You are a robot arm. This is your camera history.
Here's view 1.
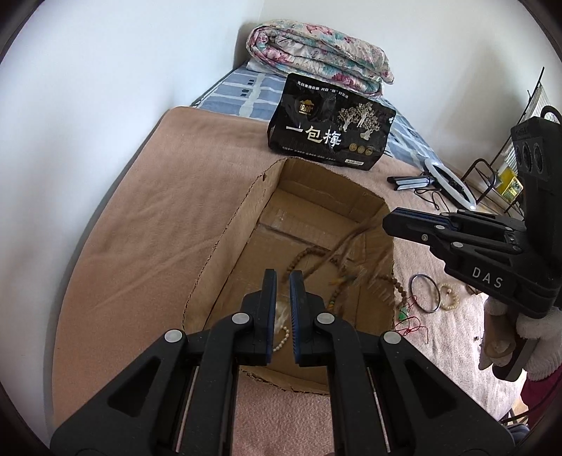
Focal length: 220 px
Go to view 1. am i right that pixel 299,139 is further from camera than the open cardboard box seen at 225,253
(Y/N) Y.
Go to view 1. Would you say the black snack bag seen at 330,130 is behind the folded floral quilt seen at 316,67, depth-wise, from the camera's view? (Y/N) N.
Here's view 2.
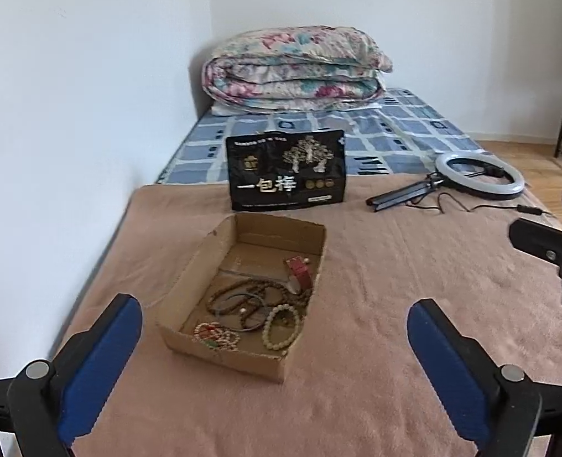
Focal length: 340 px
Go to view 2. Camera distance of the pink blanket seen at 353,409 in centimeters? 34.3 centimetres.
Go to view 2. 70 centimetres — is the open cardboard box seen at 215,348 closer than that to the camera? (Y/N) Y.
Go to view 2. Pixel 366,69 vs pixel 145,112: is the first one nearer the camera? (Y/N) N.
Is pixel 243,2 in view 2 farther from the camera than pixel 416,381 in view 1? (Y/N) Y.
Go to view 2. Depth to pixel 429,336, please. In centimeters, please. 10.2 centimetres.
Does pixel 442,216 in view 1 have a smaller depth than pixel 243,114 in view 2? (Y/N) Y.
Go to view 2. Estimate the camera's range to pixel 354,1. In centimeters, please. 140.4 centimetres.
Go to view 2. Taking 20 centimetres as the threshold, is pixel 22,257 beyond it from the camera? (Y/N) Y.
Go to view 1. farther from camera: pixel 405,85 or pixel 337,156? Pixel 405,85.
